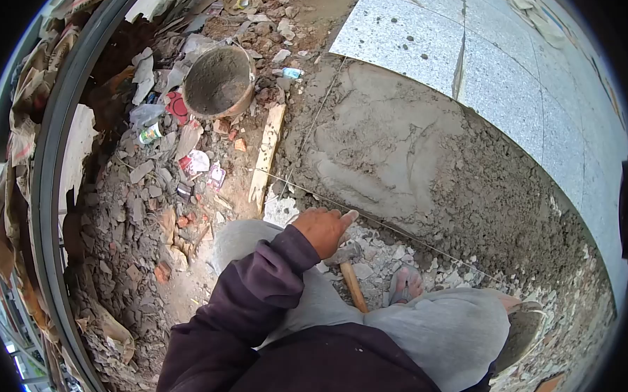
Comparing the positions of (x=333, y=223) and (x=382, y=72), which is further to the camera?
(x=382, y=72)

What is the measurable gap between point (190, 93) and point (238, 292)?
0.64 m

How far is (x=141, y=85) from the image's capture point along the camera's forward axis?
1.944 ft

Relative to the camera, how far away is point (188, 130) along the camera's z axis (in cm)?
68.5

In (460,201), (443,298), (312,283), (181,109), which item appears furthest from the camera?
(181,109)

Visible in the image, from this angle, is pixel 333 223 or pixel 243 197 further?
pixel 243 197

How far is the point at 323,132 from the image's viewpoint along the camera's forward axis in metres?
0.55

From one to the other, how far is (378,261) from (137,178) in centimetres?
92.1

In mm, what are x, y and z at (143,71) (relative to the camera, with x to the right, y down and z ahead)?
(-700, -544, 578)

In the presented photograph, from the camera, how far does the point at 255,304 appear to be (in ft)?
0.81

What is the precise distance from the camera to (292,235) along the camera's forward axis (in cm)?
27.4

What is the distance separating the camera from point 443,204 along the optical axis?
491 millimetres

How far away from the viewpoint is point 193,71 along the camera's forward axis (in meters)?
0.54

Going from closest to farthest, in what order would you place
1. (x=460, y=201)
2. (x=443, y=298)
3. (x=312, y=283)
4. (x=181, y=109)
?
(x=443, y=298) → (x=312, y=283) → (x=460, y=201) → (x=181, y=109)

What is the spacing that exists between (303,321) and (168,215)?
0.73m

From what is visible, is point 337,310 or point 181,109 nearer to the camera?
point 337,310

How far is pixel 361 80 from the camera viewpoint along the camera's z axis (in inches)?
21.10

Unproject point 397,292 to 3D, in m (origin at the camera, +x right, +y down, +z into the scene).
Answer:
(0.228, 0.258, 0.512)

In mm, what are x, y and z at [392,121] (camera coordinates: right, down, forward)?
(204, -197, 515)

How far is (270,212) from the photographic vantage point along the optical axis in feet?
2.22

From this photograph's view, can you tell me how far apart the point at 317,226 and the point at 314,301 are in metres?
0.16

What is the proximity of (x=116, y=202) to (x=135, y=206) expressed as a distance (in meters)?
0.11

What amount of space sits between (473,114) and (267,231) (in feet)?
2.17
